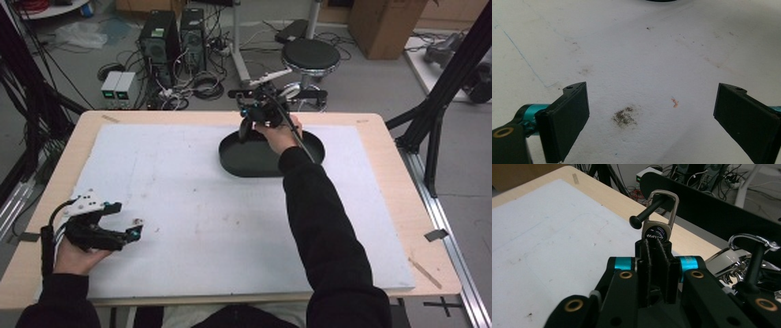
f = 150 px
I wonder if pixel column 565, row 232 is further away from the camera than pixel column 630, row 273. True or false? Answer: true
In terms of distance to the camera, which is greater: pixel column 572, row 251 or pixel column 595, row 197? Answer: pixel column 595, row 197
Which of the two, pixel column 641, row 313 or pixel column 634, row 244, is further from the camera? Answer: pixel column 634, row 244
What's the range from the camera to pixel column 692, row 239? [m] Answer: 0.335m
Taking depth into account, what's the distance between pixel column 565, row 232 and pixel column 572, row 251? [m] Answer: 0.056m
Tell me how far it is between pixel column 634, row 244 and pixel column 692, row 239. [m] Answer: 0.134m
